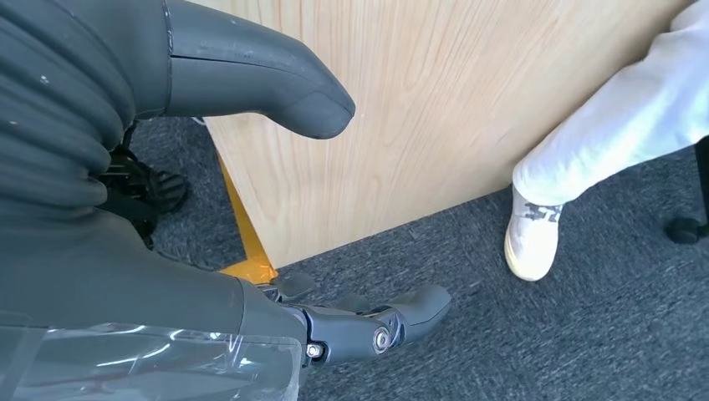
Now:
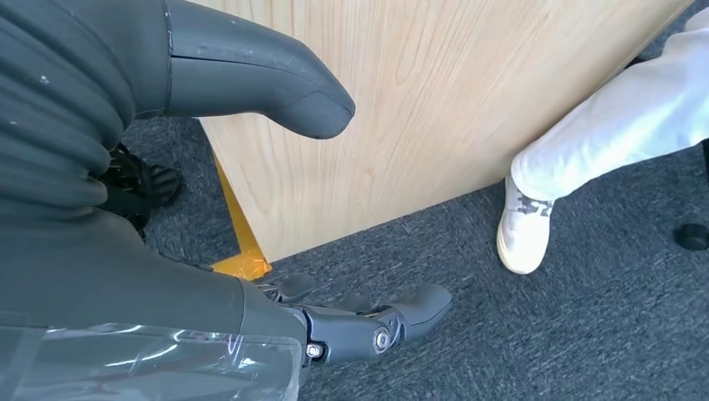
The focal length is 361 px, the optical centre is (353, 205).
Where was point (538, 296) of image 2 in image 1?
[547, 303]
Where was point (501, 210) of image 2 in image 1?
[508, 216]
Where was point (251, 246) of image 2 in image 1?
[257, 252]
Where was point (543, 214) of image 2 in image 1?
[551, 220]
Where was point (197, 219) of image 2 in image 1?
[204, 225]
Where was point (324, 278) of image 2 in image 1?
[331, 284]
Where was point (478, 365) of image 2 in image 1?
[486, 373]
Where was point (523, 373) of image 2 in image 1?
[532, 382]
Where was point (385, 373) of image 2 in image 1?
[392, 381]
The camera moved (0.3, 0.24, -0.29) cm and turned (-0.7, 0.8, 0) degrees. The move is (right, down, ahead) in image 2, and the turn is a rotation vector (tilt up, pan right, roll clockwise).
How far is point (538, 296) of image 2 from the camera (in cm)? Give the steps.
In image 1: (547, 303)
Lens distortion: small
Without the rotation = (547, 303) rotated by (0.7, -0.8, 0) degrees = (540, 298)
Parallax in x = 540 - 538 = 2 px, too small to triangulate
Depth by eye ~ 72.2 cm
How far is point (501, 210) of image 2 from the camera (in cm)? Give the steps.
In image 1: (508, 216)
Lens distortion: small
Without the rotation = (508, 216) rotated by (0.7, -0.8, 0) degrees = (502, 212)
Parallax in y = 212 - 210 = 2 px, too small to triangulate
Depth by eye ~ 78.5 cm
